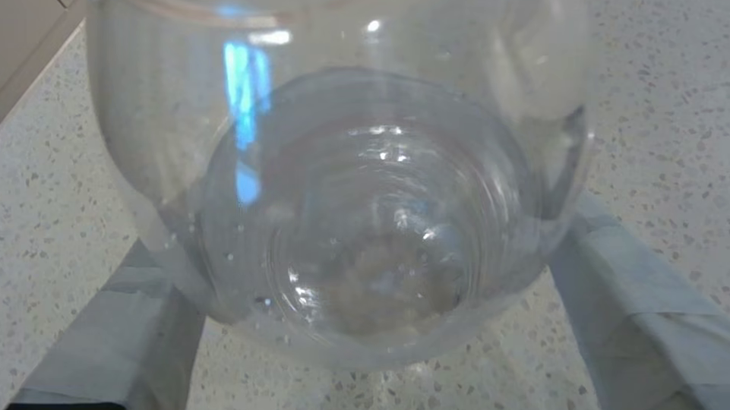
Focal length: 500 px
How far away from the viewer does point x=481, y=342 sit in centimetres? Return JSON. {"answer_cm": 19.1}
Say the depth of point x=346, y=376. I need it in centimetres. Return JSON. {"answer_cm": 19.0}
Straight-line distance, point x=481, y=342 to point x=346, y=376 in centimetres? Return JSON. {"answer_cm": 5.3}
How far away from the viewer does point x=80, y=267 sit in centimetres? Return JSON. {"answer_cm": 20.9}
